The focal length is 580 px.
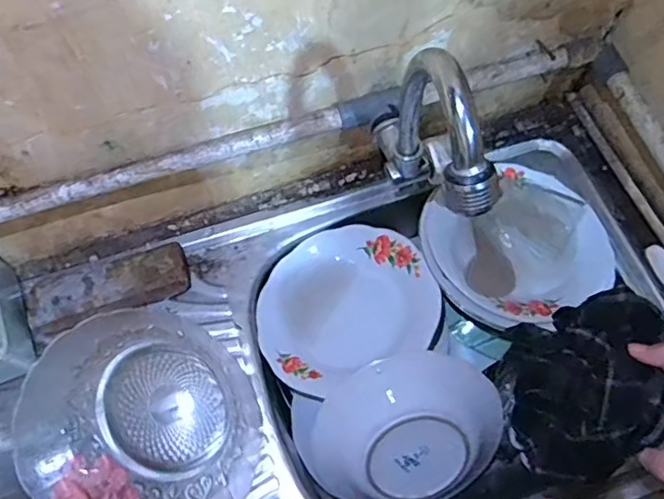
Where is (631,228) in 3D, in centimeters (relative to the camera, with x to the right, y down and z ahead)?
(35.8, -2.5, 69.0)

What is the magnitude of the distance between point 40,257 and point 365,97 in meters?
0.415

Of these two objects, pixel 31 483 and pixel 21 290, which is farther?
pixel 21 290

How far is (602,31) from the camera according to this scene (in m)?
0.667

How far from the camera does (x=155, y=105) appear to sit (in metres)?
0.527

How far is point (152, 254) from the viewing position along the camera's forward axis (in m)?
0.655

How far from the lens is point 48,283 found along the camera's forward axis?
0.642 meters

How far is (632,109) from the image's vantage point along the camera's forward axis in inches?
23.91

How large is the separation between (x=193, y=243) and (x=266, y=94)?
0.715ft

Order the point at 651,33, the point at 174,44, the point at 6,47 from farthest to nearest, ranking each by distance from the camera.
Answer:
the point at 651,33 > the point at 174,44 > the point at 6,47

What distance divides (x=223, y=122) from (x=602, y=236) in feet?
1.518

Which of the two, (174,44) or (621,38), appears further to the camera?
(621,38)

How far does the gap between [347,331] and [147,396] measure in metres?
0.247

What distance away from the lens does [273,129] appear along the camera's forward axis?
594mm

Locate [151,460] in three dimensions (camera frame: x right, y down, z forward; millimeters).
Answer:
(-145, 170, 466)

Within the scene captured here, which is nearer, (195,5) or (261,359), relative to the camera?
(195,5)

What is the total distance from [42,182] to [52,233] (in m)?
0.086

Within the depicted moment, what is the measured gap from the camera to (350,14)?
1.689 ft

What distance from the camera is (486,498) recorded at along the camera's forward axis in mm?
678

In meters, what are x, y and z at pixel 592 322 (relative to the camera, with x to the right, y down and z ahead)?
(0.211, 0.059, 0.467)

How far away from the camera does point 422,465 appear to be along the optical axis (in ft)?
1.993

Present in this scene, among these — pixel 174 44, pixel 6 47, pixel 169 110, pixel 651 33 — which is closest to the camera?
pixel 6 47

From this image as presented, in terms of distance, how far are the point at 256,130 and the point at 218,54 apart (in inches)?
4.09
